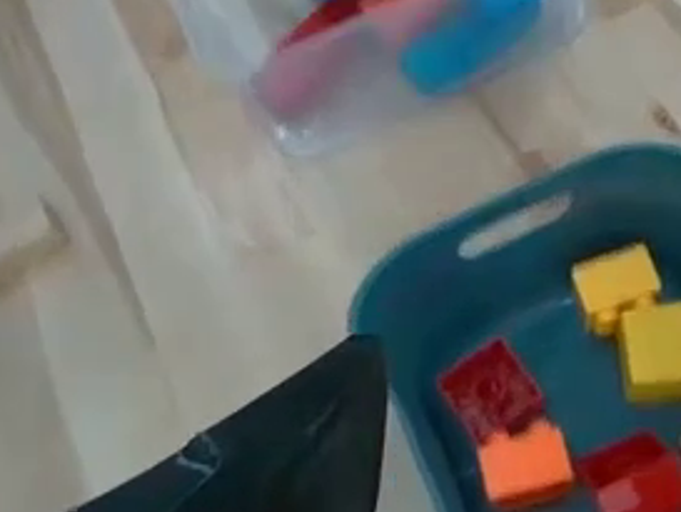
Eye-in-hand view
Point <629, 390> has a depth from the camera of 30 cm.
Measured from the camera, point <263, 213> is 41 cm away.
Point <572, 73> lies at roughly 40 cm from the camera.
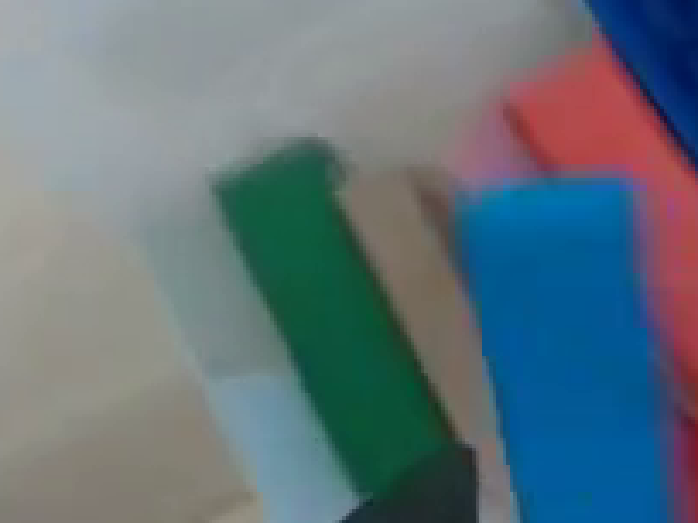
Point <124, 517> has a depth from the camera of 26 cm.
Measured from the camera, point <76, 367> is 27 cm away.
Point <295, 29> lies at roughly 25 cm from the camera.
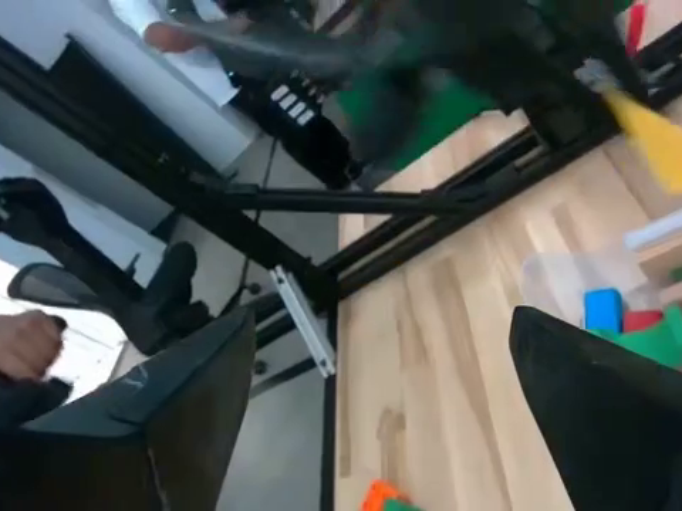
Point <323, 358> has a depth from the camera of 58 cm.
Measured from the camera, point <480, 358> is 44 cm away.
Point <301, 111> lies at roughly 173 cm from the camera.
